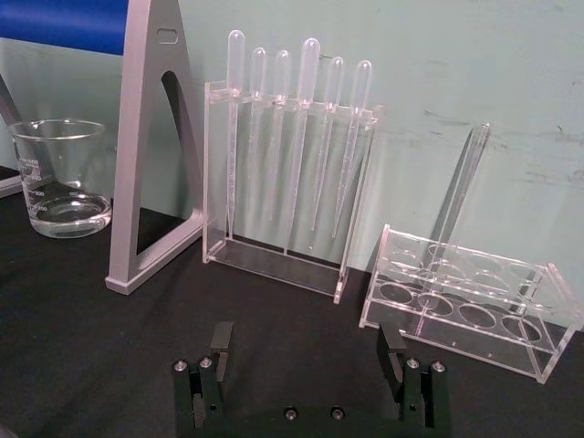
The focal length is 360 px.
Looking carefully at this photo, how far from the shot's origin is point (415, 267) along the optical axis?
379 millimetres

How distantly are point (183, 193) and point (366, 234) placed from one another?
24.1cm

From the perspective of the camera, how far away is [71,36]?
1.022 ft

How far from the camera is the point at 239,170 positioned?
421mm

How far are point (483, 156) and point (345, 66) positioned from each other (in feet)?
0.50

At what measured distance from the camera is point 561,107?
0.29m

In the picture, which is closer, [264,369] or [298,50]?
[264,369]

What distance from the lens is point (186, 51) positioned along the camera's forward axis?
333 millimetres

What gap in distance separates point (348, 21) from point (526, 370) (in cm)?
34.2

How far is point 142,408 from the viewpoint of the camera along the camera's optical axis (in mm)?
235

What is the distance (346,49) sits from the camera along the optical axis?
0.33 m

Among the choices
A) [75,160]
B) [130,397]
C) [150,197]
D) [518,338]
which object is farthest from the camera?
[150,197]

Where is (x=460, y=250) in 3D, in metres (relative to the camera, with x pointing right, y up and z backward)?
(0.174, -0.032, -0.365)

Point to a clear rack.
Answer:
(287, 174)

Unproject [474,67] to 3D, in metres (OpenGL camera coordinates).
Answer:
(0.157, 0.130, -0.303)

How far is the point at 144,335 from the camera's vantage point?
0.29m

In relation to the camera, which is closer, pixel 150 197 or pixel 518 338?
pixel 518 338

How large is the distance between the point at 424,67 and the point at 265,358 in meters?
0.28
